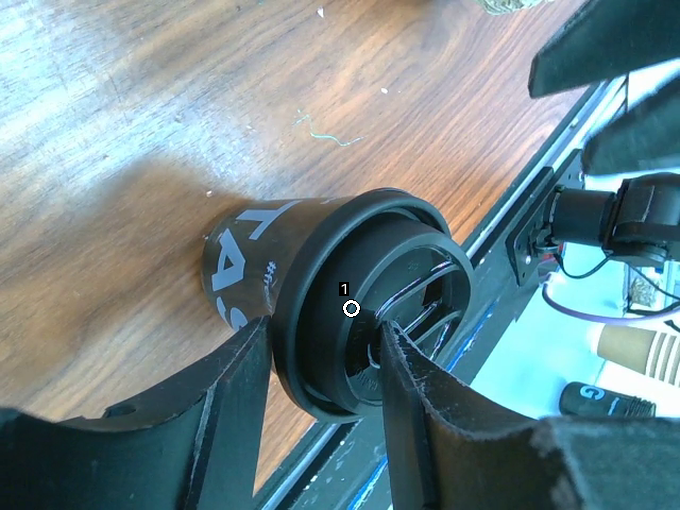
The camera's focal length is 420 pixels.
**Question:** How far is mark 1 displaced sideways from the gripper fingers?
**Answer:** Right 0.9cm

